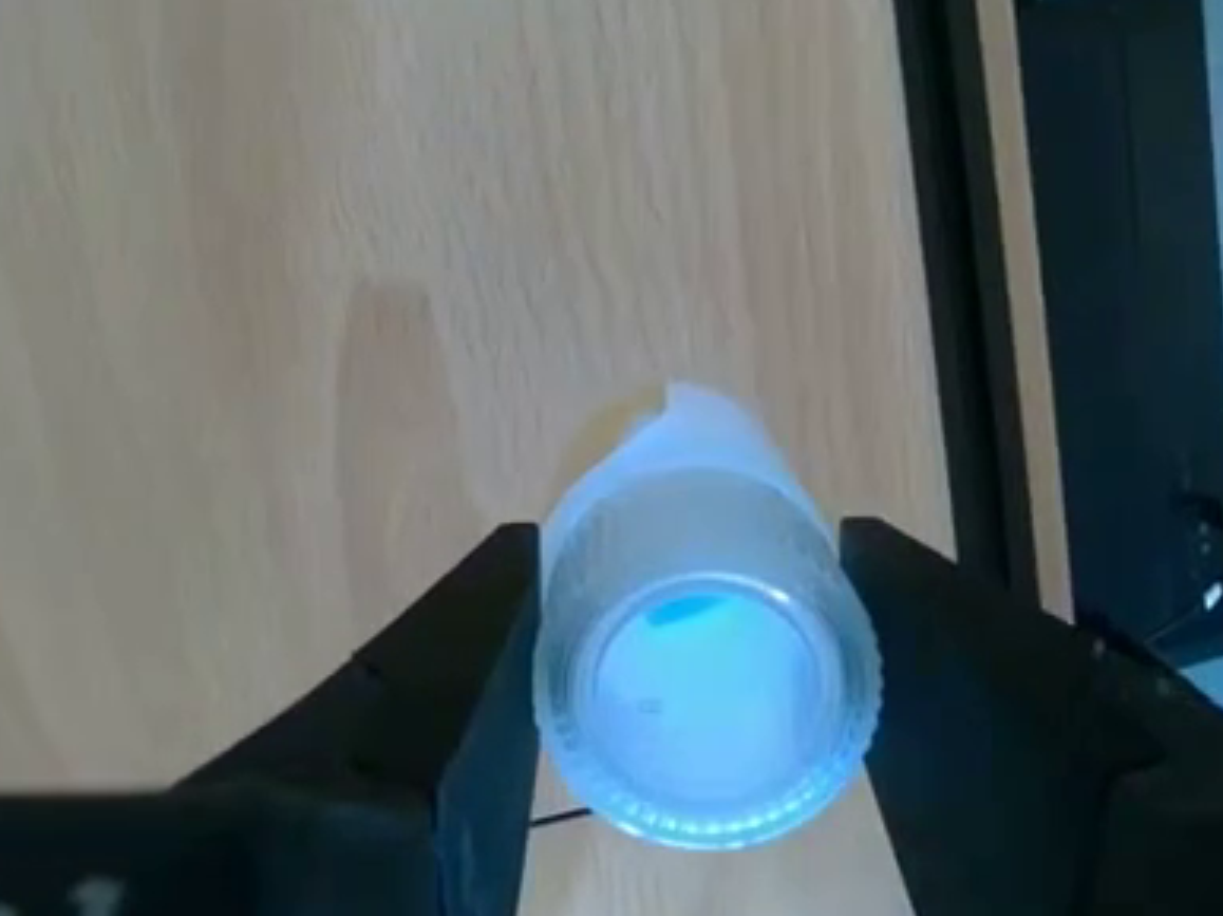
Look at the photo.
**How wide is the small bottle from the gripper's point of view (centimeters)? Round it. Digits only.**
3

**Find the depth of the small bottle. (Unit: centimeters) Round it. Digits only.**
9

